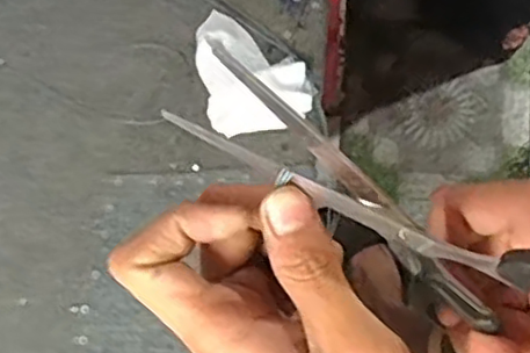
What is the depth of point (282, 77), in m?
0.59
